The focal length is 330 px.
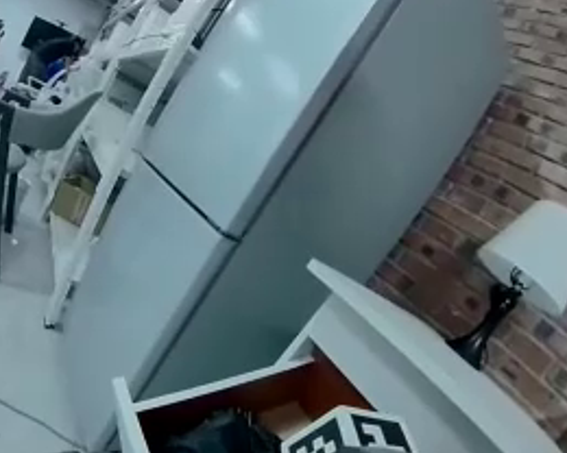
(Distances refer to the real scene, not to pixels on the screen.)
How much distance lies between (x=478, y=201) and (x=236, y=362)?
782mm

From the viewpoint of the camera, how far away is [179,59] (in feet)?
2.85

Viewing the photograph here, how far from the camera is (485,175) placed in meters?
0.91

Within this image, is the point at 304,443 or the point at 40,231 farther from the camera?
the point at 40,231

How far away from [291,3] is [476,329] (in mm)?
775

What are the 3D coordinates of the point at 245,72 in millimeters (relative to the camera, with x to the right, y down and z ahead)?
(-70, -314, 659)

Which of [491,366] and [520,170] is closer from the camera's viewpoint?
[491,366]

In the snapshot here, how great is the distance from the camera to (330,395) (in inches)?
17.33

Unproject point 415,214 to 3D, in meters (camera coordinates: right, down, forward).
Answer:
(0.364, -0.040, 0.915)

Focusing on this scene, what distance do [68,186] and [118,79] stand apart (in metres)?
0.82

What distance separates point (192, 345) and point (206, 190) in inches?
12.22

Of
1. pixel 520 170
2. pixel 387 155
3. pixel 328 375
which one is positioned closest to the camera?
pixel 328 375

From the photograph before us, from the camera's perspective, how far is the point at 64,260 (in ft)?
3.57

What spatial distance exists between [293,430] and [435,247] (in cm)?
67.4

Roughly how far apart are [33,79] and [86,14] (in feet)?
3.78

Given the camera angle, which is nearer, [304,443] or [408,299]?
[304,443]

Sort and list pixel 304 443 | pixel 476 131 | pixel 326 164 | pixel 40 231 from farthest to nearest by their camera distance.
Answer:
pixel 40 231 → pixel 476 131 → pixel 326 164 → pixel 304 443

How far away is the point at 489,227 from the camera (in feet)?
2.78

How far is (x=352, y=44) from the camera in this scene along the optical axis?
20.55 inches

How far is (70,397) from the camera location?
2.420ft

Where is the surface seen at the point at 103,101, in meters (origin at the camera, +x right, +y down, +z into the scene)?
(-0.868, -0.665, 1.497)

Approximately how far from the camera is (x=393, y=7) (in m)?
0.55

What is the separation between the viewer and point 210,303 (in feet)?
1.96
